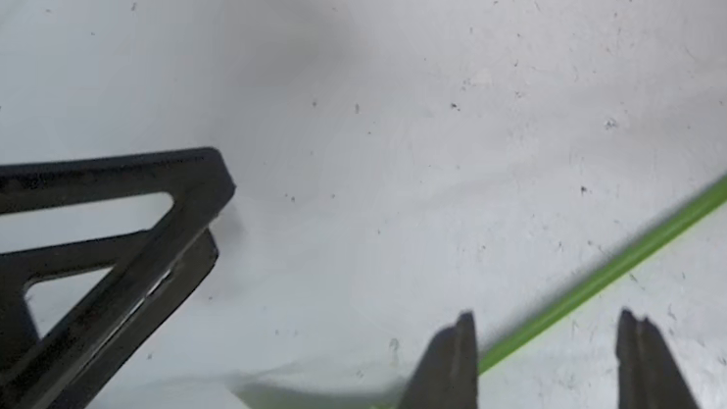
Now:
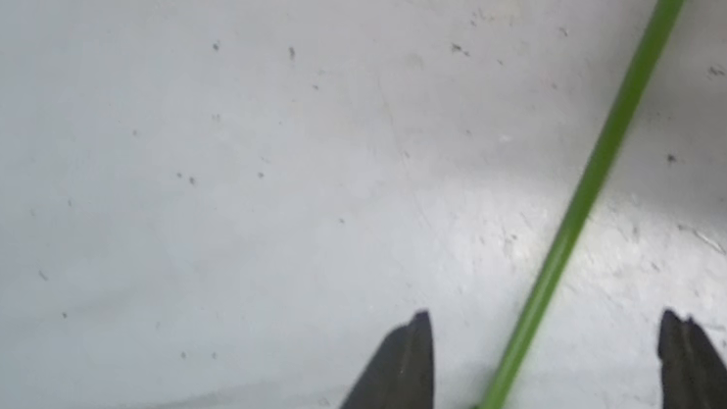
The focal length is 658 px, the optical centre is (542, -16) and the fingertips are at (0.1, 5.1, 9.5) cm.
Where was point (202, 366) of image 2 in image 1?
[288, 341]
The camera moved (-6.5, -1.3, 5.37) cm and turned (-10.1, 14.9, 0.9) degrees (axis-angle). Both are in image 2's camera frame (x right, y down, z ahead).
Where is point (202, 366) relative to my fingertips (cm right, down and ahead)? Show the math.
In image 1: (288, 341)
Lens distortion: small
Corrected for the turn = (288, 341) rotated by (10.1, -14.9, -0.9) degrees = (102, 246)
Disparity in y = 246 − 366 = -120 px
Pixels from centre = 246 − (-16) = 262 px
Depth = (focal length × move down − pixels from centre × move ahead) ÷ disparity = (658 × (-1.3) − 262 × 5.37) ÷ (-120) = (-855.4 − 1406.94) ÷ (-120) = -2262.34 ÷ (-120) = 18.9 cm
Right of the camera ≈ -9.8 cm
Down from the camera ≈ 10.3 cm
From the fingertips = (right, down, depth) − fingertips = (-9.8, 10.3, 18.9) − (0.1, 5.1, 9.5) = (-9.9, 5.2, 9.4) cm
If I closed now, would that point be between the fingertips? no
